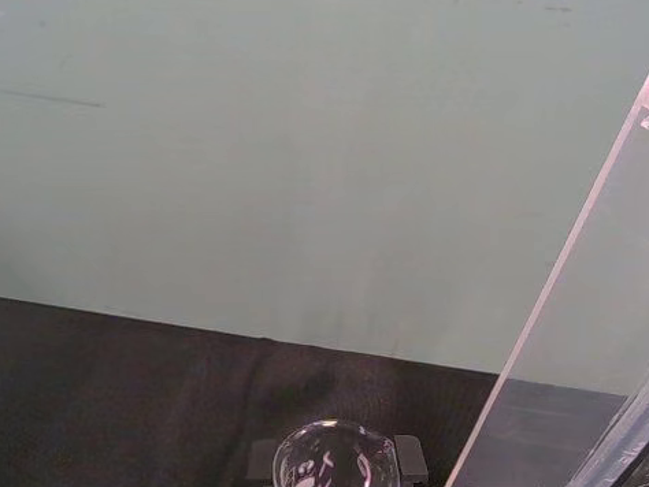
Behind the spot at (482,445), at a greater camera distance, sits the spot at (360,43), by 331mm.
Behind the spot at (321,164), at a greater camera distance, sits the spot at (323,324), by 142mm.
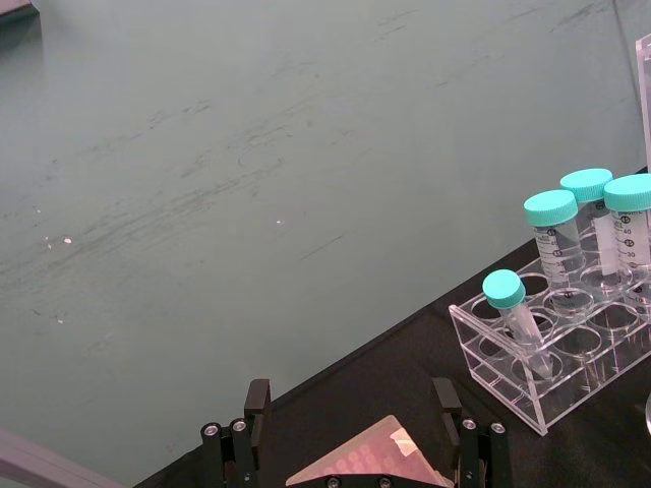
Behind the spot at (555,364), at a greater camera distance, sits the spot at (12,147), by 228mm.
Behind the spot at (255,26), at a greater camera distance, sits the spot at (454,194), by 199mm.
